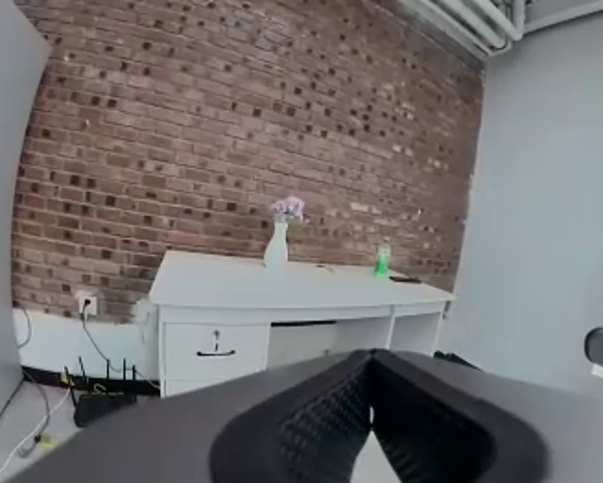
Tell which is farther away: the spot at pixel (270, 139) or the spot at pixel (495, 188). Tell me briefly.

The spot at pixel (495, 188) is the more distant one.

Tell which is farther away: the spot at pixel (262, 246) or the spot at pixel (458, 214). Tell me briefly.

The spot at pixel (458, 214) is the more distant one.

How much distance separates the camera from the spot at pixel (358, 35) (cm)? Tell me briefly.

Maybe 137 centimetres.

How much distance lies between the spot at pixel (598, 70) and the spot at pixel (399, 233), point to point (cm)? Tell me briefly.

Estimated: 174 centimetres.

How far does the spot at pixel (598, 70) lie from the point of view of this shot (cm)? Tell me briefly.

Looks like 92 centimetres.

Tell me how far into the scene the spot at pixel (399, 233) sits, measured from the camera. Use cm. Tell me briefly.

That's 169 centimetres.

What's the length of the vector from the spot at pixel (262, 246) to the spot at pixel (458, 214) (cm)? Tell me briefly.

Roughly 144 centimetres.

